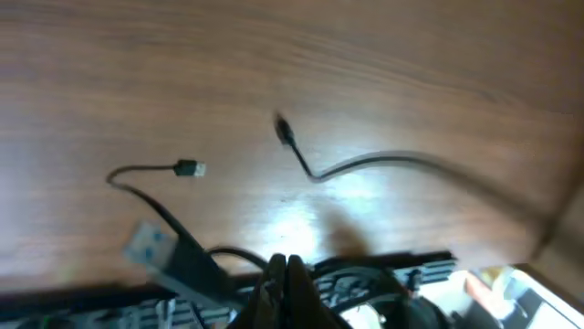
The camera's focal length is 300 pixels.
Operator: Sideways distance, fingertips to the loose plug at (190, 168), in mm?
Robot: 125 mm to the left
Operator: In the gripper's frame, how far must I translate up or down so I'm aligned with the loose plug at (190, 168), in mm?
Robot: 91 mm down
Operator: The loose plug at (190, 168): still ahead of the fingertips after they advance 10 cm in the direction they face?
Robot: Yep
